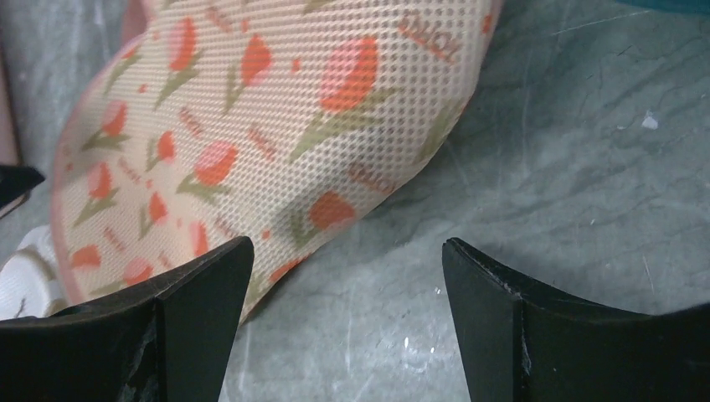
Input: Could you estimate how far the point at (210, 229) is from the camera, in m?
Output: 0.176m.
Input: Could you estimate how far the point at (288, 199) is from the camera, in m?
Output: 0.152m.
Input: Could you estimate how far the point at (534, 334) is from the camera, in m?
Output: 0.070m.
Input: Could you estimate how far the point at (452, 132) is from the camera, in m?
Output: 0.160m.
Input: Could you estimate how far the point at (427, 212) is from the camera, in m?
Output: 0.168m.
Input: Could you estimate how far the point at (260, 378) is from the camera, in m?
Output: 0.231m.
